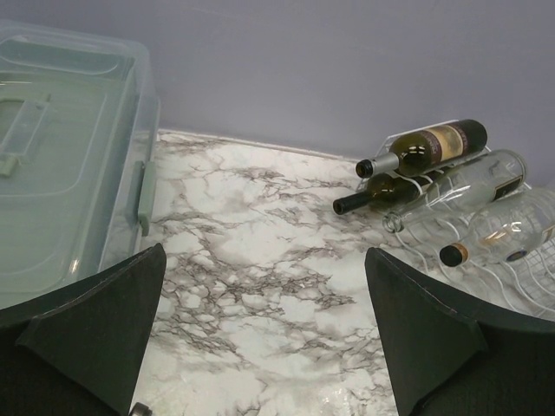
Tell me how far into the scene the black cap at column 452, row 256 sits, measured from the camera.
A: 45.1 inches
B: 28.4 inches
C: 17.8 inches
C
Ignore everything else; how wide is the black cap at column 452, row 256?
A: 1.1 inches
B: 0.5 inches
A
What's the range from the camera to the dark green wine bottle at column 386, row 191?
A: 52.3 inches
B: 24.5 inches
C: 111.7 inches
B
